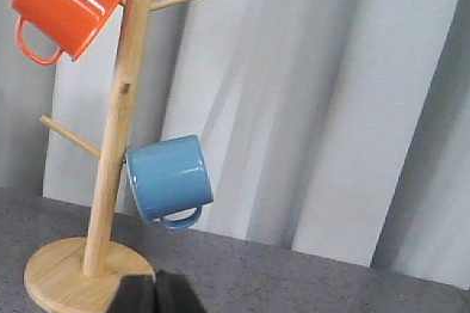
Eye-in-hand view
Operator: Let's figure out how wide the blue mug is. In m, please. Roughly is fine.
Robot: about 0.07 meters
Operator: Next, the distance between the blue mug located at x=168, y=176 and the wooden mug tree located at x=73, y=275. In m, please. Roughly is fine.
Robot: about 0.14 meters
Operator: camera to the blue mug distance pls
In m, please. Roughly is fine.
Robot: about 0.51 meters
